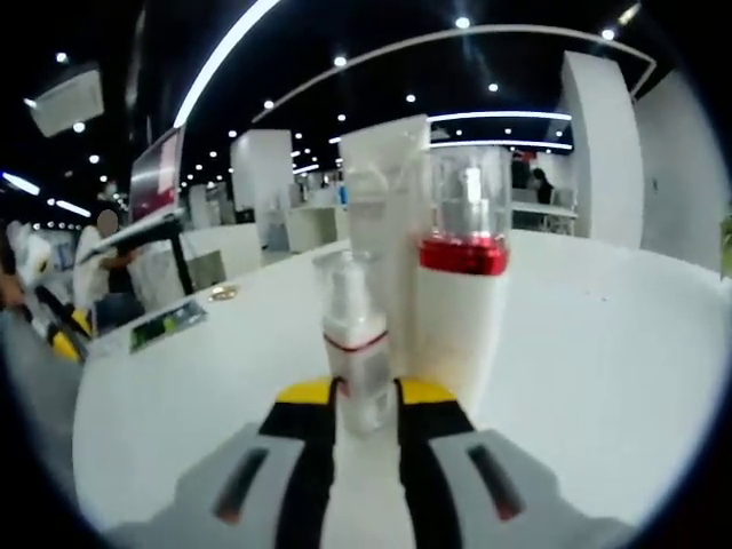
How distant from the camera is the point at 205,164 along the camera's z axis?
4278mm

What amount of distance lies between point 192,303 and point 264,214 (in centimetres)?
417.6

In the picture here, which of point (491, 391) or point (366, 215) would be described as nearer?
point (366, 215)

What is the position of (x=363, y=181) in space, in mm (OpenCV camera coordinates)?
(-2, -48, 119)

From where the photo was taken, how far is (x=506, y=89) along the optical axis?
8.615 feet

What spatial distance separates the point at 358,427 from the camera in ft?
0.42

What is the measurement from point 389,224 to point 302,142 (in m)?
5.86

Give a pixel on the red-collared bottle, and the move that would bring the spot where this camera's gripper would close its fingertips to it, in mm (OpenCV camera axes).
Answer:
[460, 303], offset (24, -43, -42)

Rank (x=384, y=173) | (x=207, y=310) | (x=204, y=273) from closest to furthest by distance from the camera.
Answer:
(x=384, y=173) < (x=207, y=310) < (x=204, y=273)

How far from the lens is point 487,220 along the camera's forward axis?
81 mm

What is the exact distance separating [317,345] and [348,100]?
461.0 cm

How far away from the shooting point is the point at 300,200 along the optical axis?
3682 millimetres

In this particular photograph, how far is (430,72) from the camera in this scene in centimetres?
257.1

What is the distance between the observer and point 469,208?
0.08 metres

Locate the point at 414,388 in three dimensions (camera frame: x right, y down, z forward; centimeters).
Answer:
(2.2, 5.3, 9.8)

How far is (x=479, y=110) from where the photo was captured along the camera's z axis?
3621 mm

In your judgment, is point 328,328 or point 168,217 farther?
point 168,217

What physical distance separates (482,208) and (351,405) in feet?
0.38
